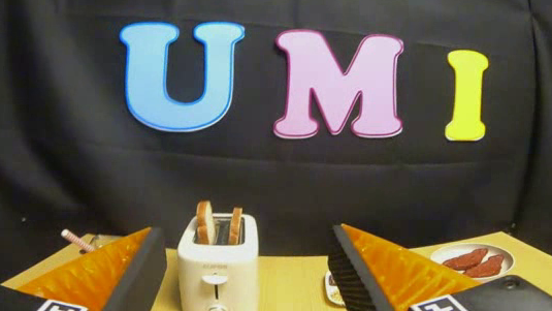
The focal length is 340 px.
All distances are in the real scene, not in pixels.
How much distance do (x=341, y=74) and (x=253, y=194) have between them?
15.44 inches

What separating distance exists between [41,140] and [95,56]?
11.18 inches

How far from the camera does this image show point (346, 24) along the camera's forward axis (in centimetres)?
78.2

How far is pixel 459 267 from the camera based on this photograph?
24.45 inches

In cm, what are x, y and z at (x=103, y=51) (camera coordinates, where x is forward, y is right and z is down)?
(70.4, -41.8, -27.5)

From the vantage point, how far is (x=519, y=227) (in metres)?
0.974

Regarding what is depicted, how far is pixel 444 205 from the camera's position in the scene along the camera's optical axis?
35.46 inches

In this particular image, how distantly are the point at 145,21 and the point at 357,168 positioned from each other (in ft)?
2.199

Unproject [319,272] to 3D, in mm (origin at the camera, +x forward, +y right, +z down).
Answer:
(660, 91, 280)

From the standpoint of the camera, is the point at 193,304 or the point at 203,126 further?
the point at 203,126

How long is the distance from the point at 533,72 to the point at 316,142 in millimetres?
876

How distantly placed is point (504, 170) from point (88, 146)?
1.216 m

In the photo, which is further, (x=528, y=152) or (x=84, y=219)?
(x=528, y=152)

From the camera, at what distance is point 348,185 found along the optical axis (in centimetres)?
83.7

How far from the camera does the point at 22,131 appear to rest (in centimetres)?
69.6

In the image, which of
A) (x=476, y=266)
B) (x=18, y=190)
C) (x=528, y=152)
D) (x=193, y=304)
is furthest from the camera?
(x=528, y=152)

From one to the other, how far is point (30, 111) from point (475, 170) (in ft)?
4.126

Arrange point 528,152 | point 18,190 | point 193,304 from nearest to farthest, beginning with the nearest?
point 193,304, point 18,190, point 528,152

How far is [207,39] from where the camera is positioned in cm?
73.5

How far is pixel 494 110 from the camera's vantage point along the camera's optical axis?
0.896 meters

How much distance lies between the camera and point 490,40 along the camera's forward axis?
0.867 m

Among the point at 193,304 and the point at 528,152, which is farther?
the point at 528,152

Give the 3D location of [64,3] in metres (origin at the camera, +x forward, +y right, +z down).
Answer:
(0.665, -0.552, -0.426)
